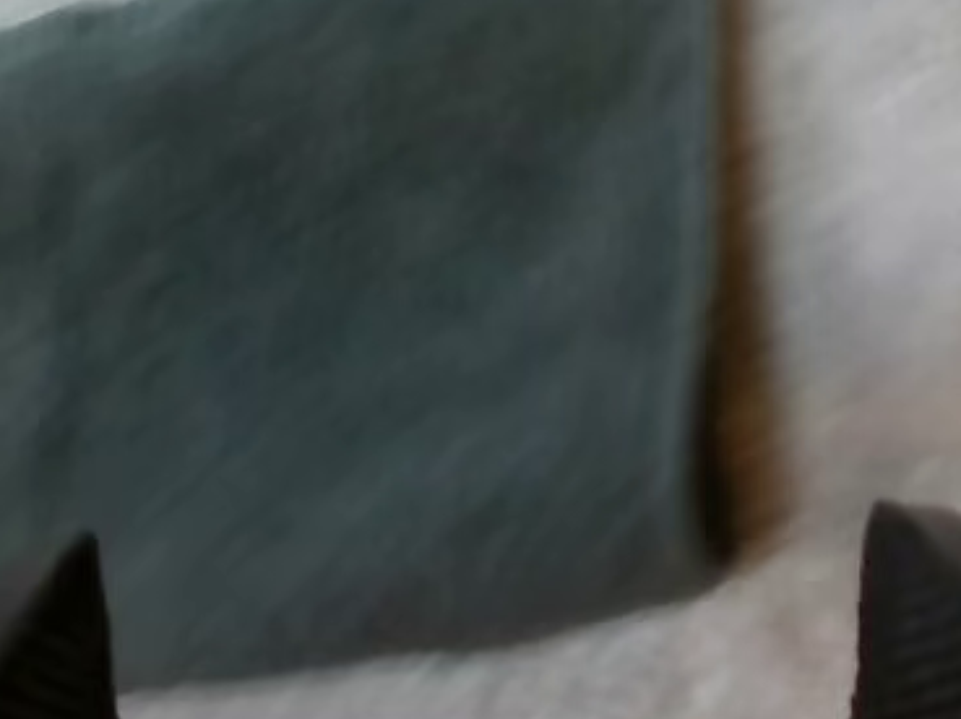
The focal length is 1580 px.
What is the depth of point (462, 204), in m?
0.309
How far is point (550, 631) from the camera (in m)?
0.286
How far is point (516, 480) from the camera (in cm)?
29.0
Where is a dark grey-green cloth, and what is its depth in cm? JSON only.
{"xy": [287, 274], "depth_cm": 32.6}
